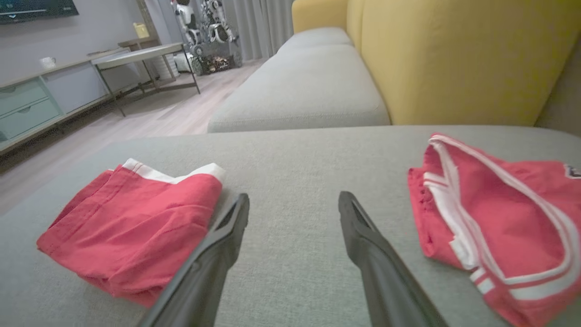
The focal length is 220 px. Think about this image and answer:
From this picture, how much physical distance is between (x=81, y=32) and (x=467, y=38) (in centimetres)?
329.0

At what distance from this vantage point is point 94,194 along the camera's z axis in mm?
260

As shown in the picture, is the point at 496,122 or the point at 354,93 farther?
the point at 354,93

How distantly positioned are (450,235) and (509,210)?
0.181 feet

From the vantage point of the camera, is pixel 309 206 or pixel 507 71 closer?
pixel 309 206

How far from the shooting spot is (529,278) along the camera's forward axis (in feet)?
0.481

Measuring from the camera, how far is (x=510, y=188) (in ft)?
0.678

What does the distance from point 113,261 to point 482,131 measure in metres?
0.564

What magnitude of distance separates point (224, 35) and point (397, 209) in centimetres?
357.4

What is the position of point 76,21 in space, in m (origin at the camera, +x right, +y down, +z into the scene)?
(-2.159, -1.624, 2.115)

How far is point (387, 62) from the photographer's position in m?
0.681

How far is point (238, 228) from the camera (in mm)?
89

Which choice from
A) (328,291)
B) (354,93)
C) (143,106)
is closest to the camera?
(328,291)

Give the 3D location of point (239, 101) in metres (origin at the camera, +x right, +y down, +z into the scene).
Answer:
(-0.167, -0.260, 0.727)

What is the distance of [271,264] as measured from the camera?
22.6 cm

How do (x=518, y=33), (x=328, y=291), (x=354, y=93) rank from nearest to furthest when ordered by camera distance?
1. (x=328, y=291)
2. (x=518, y=33)
3. (x=354, y=93)

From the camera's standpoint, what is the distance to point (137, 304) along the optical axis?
0.218 metres

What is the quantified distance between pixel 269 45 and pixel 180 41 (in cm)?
140.7

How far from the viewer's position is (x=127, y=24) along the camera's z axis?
8.762ft

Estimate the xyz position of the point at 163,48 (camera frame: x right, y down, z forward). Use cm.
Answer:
(-111.6, -116.8, 192.8)

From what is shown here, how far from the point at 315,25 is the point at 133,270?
295.4 cm

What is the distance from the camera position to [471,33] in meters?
0.412

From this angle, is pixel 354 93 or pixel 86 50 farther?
pixel 86 50
